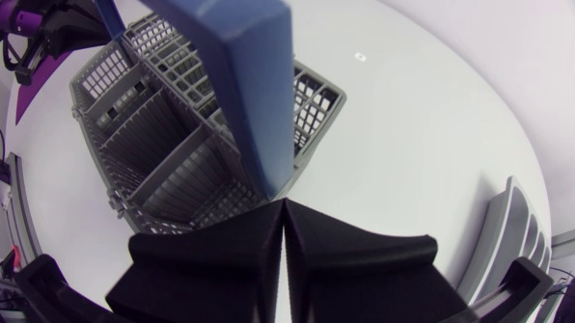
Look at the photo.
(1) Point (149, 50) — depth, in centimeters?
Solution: It's about 14.0 cm away.
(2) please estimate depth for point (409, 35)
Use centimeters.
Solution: It's roughly 36.1 cm from the lens.
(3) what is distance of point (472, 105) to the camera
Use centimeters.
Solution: Somewhere near 30.7 cm.
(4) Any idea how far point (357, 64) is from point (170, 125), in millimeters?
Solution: Just about 282 mm.
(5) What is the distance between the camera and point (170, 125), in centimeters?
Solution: 16.2 cm, roughly.
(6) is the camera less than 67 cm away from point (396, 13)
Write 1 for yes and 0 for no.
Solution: 1
